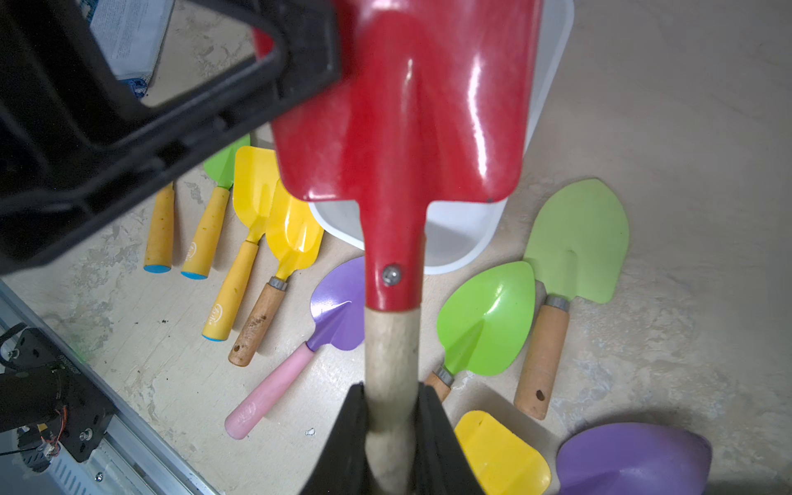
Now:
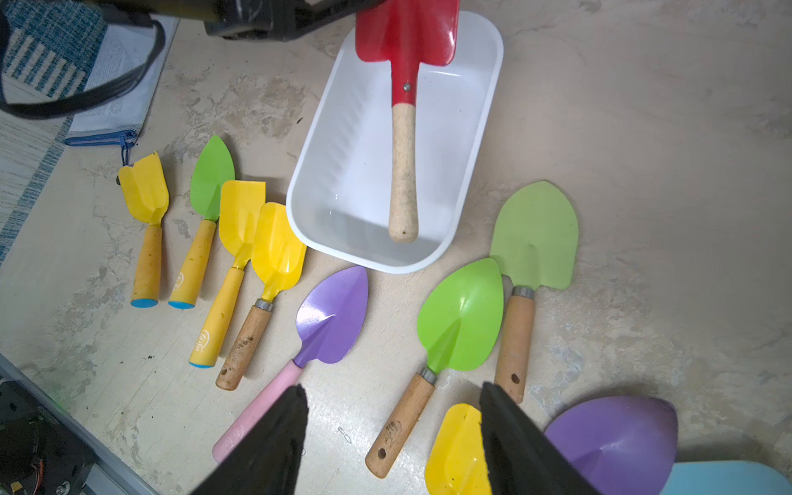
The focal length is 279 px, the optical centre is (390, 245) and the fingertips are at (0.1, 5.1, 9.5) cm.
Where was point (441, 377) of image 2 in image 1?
[458, 378]
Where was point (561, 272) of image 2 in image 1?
[602, 285]
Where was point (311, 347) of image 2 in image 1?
[325, 331]
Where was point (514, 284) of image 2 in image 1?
[547, 292]
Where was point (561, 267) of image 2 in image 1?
[602, 278]
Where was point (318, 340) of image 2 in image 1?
[332, 325]
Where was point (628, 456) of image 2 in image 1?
[650, 482]
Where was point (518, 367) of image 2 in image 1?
[545, 384]
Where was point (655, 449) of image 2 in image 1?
[682, 482]
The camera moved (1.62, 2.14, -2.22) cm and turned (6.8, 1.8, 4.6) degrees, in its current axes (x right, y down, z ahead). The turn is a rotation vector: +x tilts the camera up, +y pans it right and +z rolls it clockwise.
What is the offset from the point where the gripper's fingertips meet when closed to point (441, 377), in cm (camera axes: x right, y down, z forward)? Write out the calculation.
Match in image 1: (458, 378)
Lens distortion: small
With the camera's turn undone = (458, 378) rotated by (-6.8, -1.8, -4.6) degrees = (465, 414)
Shift in y = 414 - 377 = 37 px
Pixels from centre = 414 - 245 = 169 px
Depth = (focal length * move down - pixels from centre * move ahead) / shift = (279 * 2.14 - 169 * (-2.22)) / 37 = (597.06 - (-375.18)) / 37 = 972.24 / 37 = 26.3 cm
Right of the camera: about 4.8 cm
Down from the camera: about 11.6 cm
From the fingertips = (right, down, depth) - fingertips = (4.8, 11.6, 26.3) - (0.1, 5.1, 9.5) = (4.7, 6.5, 16.8) cm
If I closed now, would that point be between the fingertips? no
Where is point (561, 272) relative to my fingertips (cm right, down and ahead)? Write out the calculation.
Match in image 1: (602, 285)
Lens distortion: small
With the camera's turn undone = (602, 285) rotated by (-6.8, -1.8, -4.6) degrees = (596, 301)
Shift in x = 596 - 561 = 35 px
Pixels from centre = 596 - 390 = 206 px
Depth = (focal length * move right - pixels from centre * move ahead) / shift = (279 * 1.62 - 206 * (-2.22)) / 35 = (451.98 - (-457.32)) / 35 = 909.3 / 35 = 26.0 cm
Right of the camera = (x - centre x) * depth / focal length = (561 - 390) * 26.0 / 279 = 15.9 cm
Down from the camera = (y - centre y) * depth / focal length = (272 - 245) * 26.0 / 279 = 2.5 cm
From the fingertips = (right, down, depth) - fingertips = (15.9, 2.5, 26.0) - (0.1, 5.1, 9.5) = (15.8, -2.6, 16.5) cm
If I closed now, would that point be between the fingertips? no
